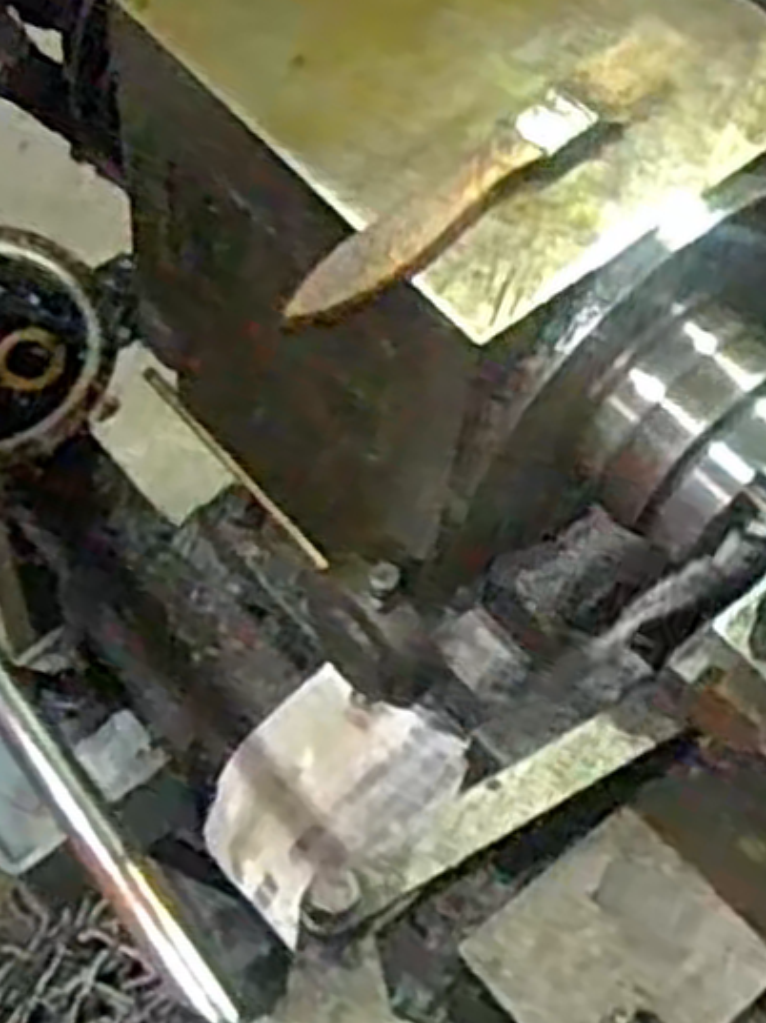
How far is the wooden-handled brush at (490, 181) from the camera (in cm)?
42.0
